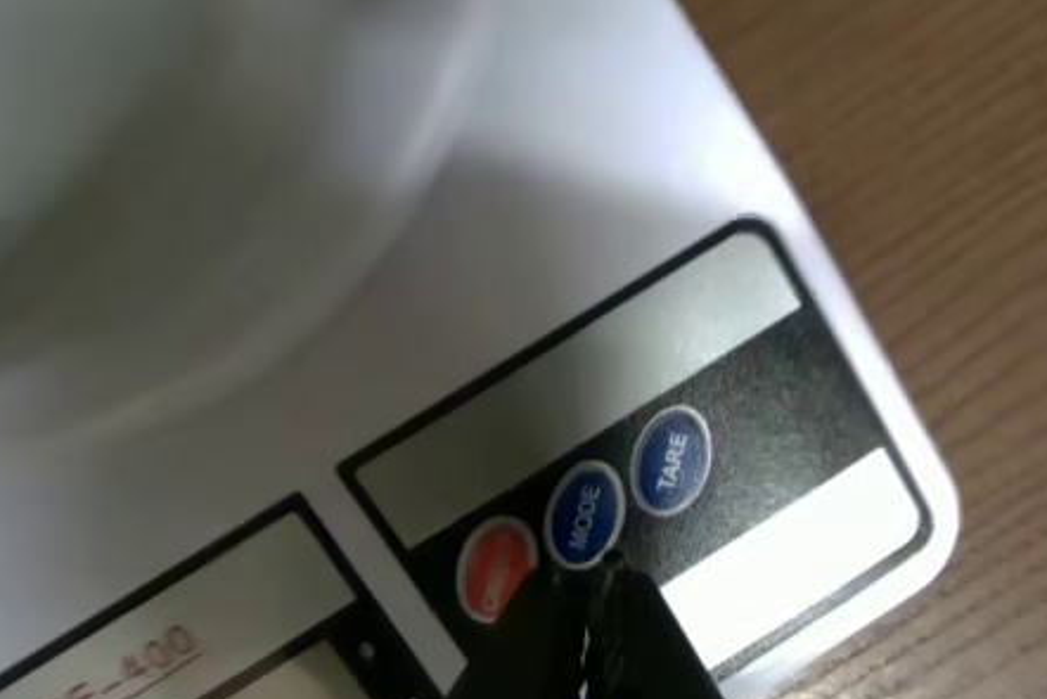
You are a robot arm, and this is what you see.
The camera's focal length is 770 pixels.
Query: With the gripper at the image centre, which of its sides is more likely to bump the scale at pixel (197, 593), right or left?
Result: Left.
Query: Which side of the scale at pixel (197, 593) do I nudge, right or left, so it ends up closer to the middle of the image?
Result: Left.
